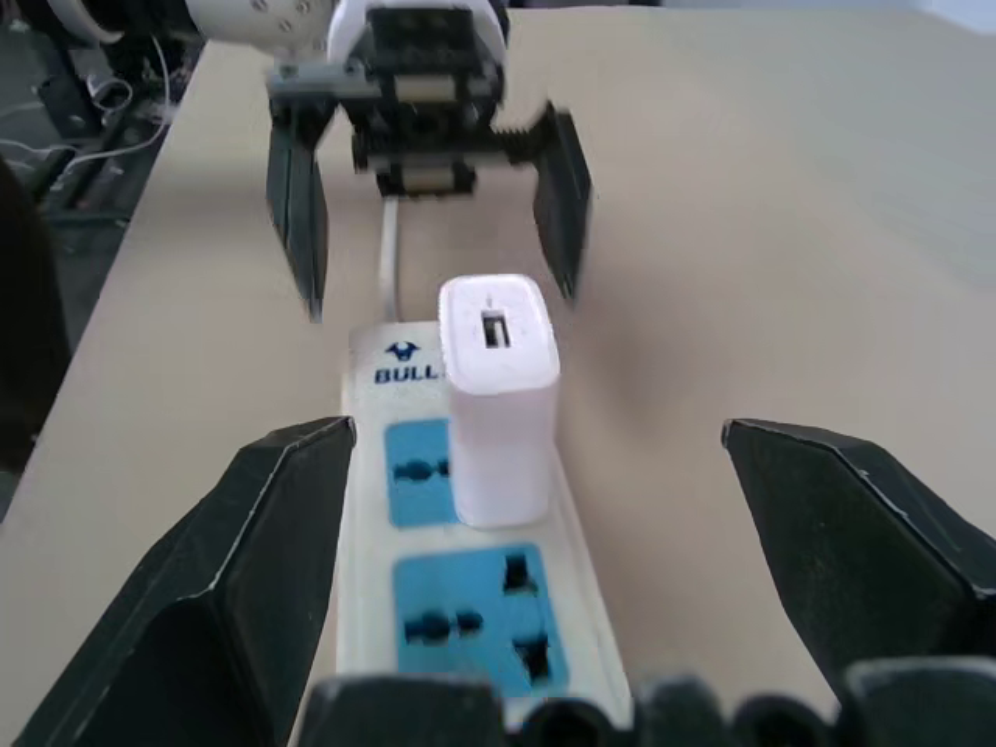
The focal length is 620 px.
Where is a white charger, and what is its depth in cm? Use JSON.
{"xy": [495, 330], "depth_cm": 14.6}
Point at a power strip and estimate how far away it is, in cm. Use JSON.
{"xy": [441, 598], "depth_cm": 14.8}
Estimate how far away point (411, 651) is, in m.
0.139
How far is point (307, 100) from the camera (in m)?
0.198
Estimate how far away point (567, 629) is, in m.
0.144
